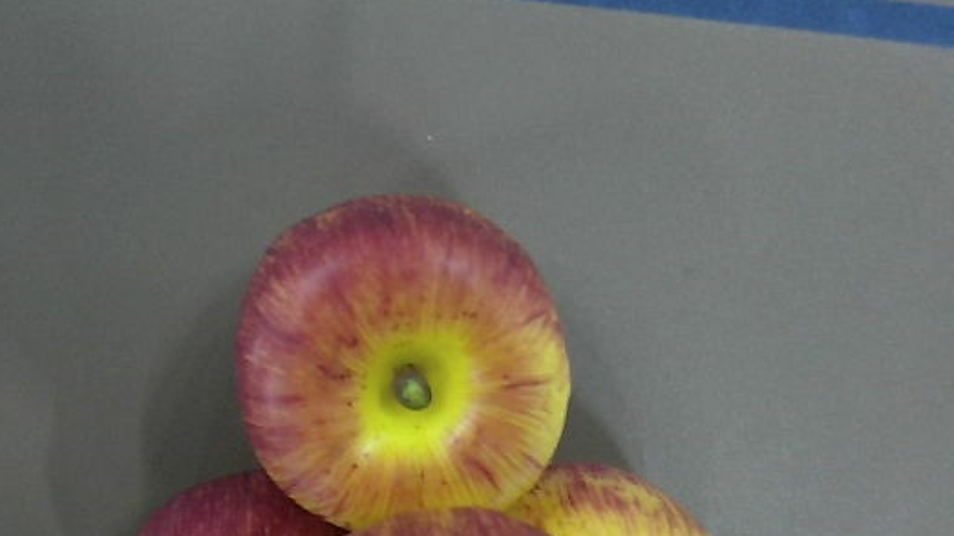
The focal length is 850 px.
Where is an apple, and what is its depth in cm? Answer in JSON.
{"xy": [402, 368], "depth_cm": 15.8}
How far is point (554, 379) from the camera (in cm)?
16.1
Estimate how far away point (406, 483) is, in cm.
15.9
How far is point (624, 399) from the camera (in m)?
0.222
